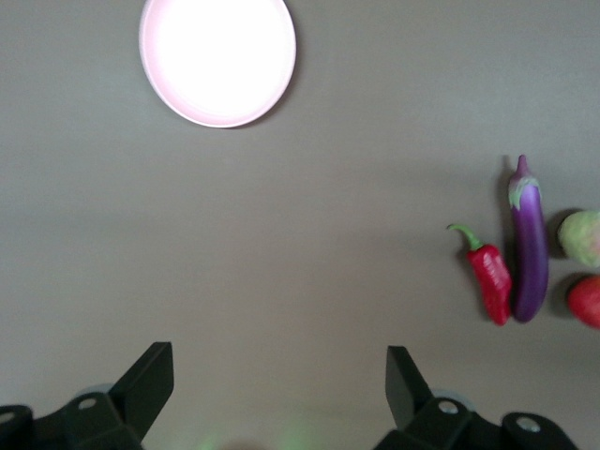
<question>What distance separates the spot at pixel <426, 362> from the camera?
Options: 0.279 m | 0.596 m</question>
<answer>0.596 m</answer>
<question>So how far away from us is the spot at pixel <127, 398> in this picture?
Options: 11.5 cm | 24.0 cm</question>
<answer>11.5 cm</answer>
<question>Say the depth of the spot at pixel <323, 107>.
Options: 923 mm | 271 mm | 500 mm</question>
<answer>500 mm</answer>
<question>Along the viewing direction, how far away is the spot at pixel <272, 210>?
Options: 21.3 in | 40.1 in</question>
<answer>21.3 in</answer>
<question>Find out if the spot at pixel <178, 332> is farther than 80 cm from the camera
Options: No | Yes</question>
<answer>No</answer>
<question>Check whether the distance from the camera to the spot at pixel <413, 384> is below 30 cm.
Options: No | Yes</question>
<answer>Yes</answer>
